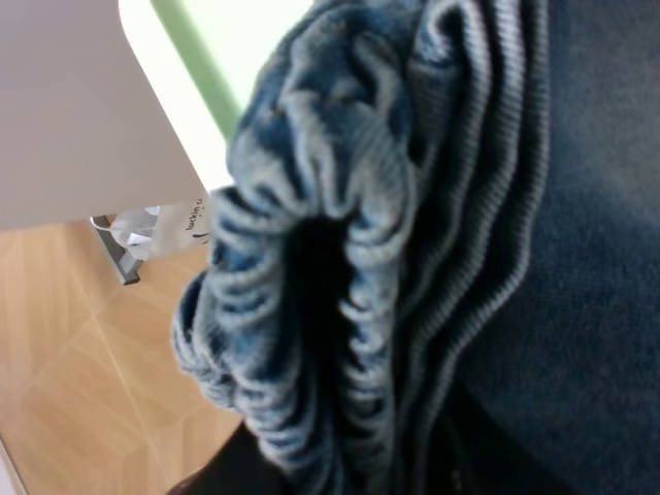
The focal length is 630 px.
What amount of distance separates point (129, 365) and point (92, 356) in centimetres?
16.9

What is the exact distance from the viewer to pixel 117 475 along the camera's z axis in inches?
68.47

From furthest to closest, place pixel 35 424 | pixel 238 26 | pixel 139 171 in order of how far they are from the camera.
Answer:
pixel 35 424, pixel 139 171, pixel 238 26

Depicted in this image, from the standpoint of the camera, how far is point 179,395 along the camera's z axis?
4.864 feet

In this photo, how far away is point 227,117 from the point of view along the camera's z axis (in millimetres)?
255

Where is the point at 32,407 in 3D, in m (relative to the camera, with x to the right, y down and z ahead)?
(-0.943, 0.514, 2.007)

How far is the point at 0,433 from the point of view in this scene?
7.296ft

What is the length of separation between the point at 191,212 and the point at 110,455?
3.172ft

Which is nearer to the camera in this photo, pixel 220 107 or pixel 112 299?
pixel 220 107

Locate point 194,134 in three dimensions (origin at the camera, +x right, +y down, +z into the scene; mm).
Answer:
(-58, -48, 270)

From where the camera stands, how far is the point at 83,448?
6.020ft

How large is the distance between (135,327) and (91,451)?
50.6 cm

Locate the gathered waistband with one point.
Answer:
(320, 197)

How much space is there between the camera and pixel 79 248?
5.409 feet

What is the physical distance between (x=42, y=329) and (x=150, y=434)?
0.523 metres

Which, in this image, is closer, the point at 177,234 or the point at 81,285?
the point at 177,234

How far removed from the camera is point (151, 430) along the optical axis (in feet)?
5.219

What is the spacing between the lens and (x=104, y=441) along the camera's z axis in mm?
1749
